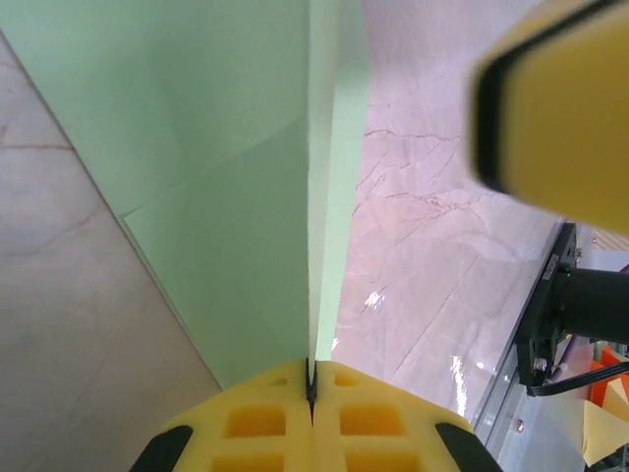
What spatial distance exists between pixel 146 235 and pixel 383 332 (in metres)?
0.101

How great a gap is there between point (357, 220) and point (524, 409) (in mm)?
300

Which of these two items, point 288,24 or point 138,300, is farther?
point 288,24

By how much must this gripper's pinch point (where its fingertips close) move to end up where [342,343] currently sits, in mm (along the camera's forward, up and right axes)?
(37, -1, 11)

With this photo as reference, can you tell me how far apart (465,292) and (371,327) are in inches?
3.62

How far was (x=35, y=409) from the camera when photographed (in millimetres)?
65

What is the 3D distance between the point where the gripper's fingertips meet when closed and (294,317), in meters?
0.022

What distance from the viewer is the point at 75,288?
0.069 metres

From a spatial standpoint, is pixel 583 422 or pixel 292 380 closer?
pixel 292 380

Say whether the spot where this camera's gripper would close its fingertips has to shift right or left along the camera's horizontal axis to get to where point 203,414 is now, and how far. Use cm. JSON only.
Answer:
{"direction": "left", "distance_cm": 1.9}

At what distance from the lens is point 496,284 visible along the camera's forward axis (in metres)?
0.252

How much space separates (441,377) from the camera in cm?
19.4

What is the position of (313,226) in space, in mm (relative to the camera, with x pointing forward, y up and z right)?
(115, 3, 1)

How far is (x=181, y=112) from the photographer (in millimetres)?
81

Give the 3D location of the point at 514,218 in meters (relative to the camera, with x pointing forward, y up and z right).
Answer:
(0.274, 0.013, 0.147)

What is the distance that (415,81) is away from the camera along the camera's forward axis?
0.155m

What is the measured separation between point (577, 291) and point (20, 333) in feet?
1.286

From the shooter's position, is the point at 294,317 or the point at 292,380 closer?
the point at 292,380

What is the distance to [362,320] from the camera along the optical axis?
13.8cm

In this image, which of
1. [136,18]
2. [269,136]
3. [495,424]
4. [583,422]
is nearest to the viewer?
[136,18]

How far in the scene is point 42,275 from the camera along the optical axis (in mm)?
65

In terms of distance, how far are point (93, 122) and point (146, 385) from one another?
0.053m

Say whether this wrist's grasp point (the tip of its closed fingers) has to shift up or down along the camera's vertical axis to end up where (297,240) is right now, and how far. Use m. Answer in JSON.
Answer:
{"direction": "up", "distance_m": 0.034}

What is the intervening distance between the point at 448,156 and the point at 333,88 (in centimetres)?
8.8

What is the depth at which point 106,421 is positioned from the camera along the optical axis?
2.92 inches

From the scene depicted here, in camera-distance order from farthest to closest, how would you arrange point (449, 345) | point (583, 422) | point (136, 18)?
point (583, 422) → point (449, 345) → point (136, 18)

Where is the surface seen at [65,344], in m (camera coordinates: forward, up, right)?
(0.068, -0.019, -0.043)
